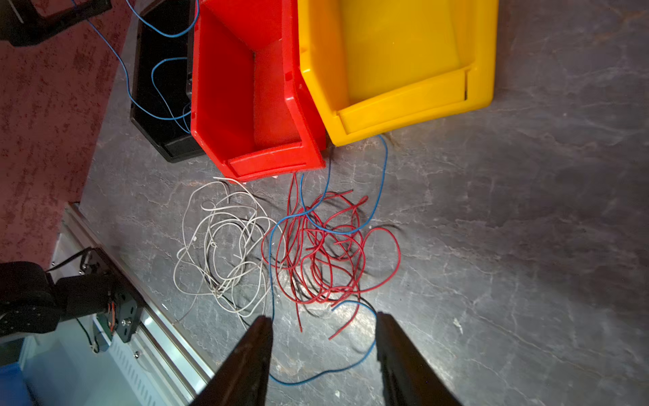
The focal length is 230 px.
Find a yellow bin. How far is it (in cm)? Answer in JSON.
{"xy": [397, 61], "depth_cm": 21.5}
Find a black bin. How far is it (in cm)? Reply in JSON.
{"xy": [167, 14], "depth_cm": 29.7}
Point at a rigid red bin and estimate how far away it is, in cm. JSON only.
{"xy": [258, 127], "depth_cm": 28.7}
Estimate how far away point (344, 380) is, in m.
0.21
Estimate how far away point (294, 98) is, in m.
0.17
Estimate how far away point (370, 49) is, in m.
0.23
